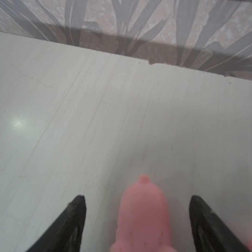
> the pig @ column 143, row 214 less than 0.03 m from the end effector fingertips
yes
